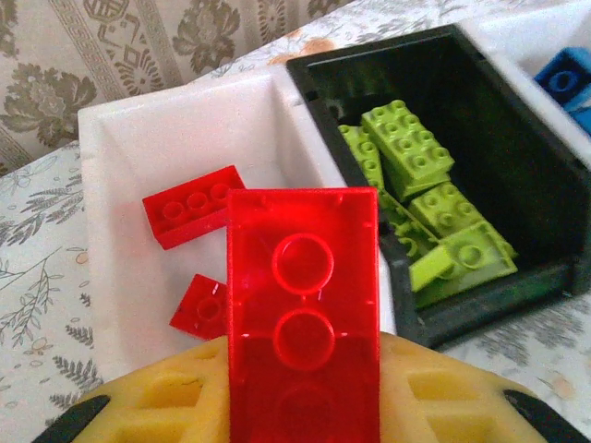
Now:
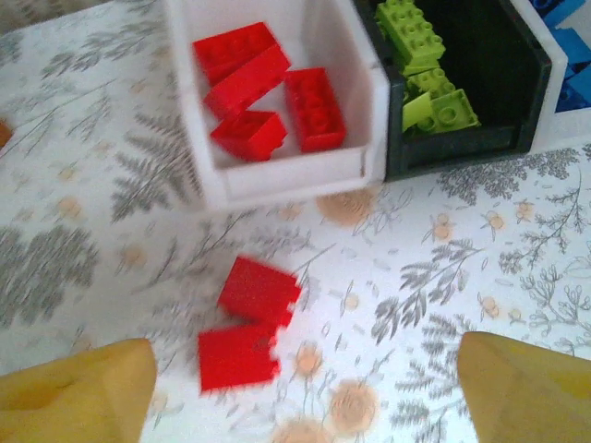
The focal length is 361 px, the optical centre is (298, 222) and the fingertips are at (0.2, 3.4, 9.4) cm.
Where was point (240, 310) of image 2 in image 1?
out of view
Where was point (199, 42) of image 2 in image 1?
[151, 199]
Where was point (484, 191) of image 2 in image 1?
[536, 341]
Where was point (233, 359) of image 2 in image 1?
out of view
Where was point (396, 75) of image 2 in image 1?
[395, 246]
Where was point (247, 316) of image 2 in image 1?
out of view
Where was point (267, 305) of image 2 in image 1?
out of view
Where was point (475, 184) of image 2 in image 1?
[522, 331]
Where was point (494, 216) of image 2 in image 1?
[558, 378]
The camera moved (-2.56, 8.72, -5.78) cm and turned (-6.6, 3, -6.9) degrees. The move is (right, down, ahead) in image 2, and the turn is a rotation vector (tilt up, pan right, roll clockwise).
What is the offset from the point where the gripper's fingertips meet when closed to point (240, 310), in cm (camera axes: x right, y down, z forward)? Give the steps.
Same point in image 1: out of view, so can't triangulate
Estimated depth ~ 20.2 cm
Right of the camera = (x - centre x) * depth / focal length = (240 - 298) * 20.2 / 361 = -3.2 cm
Down from the camera = (y - centre y) * depth / focal length = (310 - 222) * 20.2 / 361 = 4.9 cm
Offset = (right, down, depth) - fingertips = (-3.2, 4.9, 20.2) - (0.2, 3.4, 9.4) = (-3.4, 1.5, 10.8) cm
If I closed now, would that point be between the fingertips? no
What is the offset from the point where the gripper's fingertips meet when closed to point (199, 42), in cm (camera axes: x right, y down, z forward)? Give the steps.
Same point in image 1: (151, 199)
Lens distortion: small
Corrected for the turn = (151, 199) rotated by (6.6, -3, 6.9) degrees = (132, 136)
Shift in y = 136 - 42 = 94 px
Pixels from centre = 136 - 222 = -86 px
Depth = (focal length * move down - pixels from centre * move ahead) / shift = (361 * 8.72 - (-86) * (-5.78)) / 94 = (3147.92 - 497.08) / 94 = 2650.84 / 94 = 28.2 cm
Right of the camera ~ -7.8 cm
Down from the camera ~ -14.2 cm
Offset = (right, down, depth) - fingertips = (-7.8, -14.2, 28.2) - (0.2, 3.4, 9.4) = (-8.0, -17.6, 18.8) cm
If I closed now, would that point be between the fingertips? no
